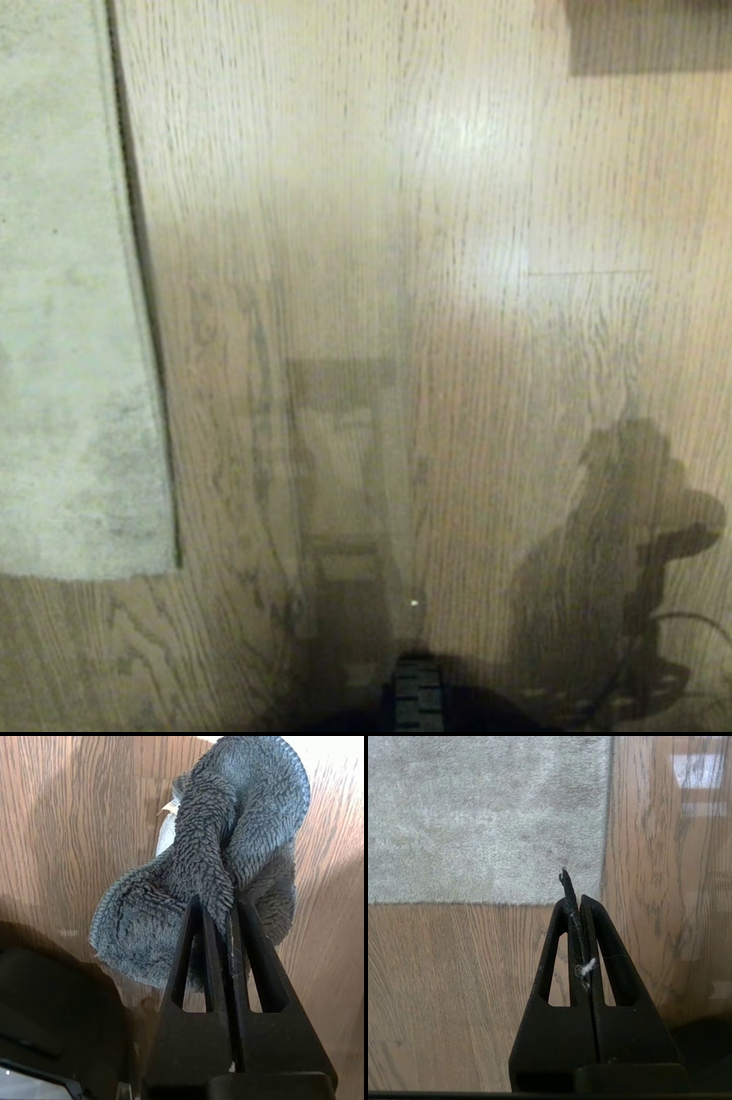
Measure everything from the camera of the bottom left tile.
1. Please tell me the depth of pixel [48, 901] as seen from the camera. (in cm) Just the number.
51.0
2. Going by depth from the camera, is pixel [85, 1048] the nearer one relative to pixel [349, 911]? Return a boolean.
True
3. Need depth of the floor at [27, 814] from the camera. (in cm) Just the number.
43.9
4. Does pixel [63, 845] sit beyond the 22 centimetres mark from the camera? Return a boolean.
True
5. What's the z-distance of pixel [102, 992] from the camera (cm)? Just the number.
56.8
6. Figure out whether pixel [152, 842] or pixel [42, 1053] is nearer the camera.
pixel [42, 1053]
